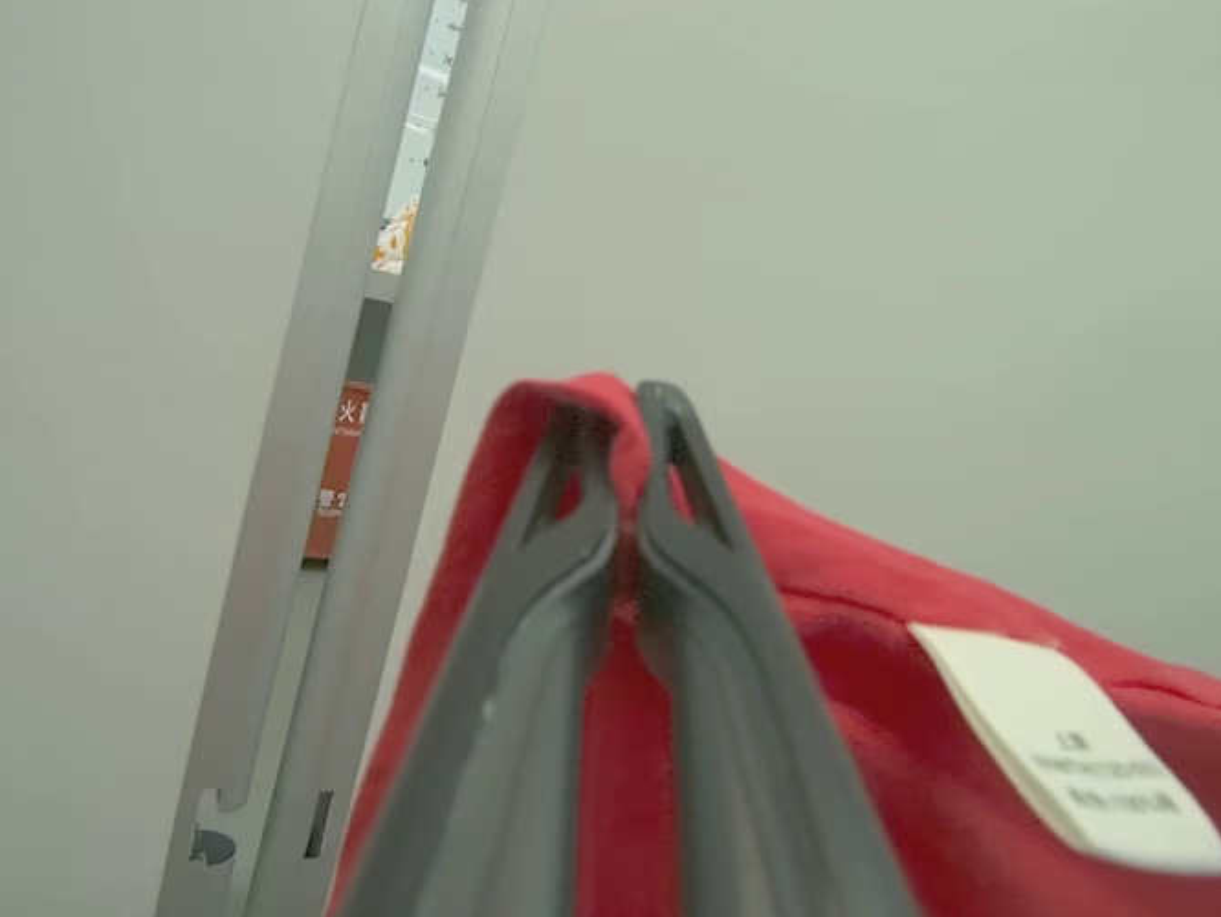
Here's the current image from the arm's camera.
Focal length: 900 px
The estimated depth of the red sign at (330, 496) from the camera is 43.7 centimeters.
